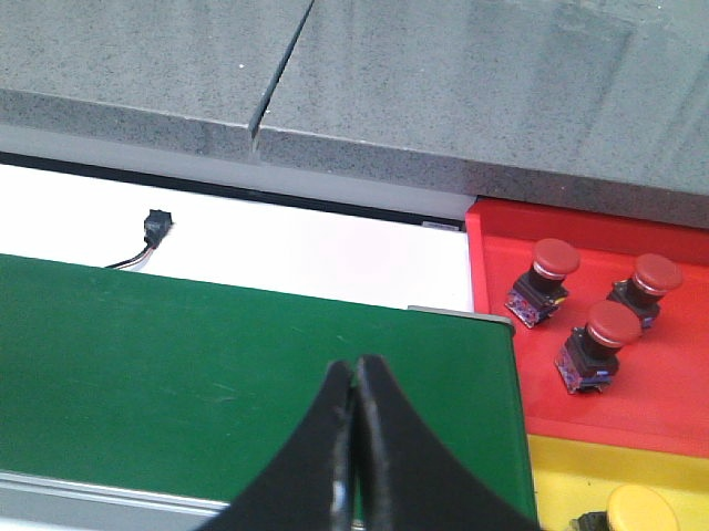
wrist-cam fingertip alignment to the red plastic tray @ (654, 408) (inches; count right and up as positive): 9, -8
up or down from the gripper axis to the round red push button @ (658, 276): down
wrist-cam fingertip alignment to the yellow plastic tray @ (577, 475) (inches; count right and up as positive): 6, -8
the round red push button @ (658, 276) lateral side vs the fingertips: right
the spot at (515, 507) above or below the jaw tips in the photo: below
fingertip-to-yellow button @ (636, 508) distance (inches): 10
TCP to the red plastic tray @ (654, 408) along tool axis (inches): 10
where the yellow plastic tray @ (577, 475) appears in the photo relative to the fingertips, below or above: below
